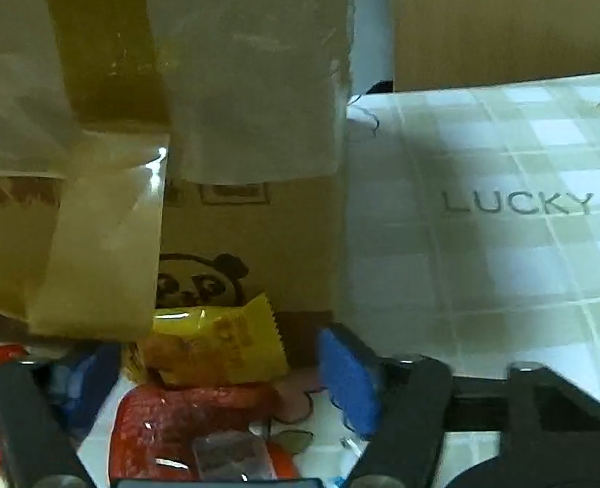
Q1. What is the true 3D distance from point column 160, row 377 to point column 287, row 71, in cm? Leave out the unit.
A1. 13.3

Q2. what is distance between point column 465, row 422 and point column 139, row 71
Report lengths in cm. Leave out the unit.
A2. 11.6

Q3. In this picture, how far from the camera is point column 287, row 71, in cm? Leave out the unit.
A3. 13.5

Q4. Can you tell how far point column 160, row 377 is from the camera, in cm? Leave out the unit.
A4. 20.8

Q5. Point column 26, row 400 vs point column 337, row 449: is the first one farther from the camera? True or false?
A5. false

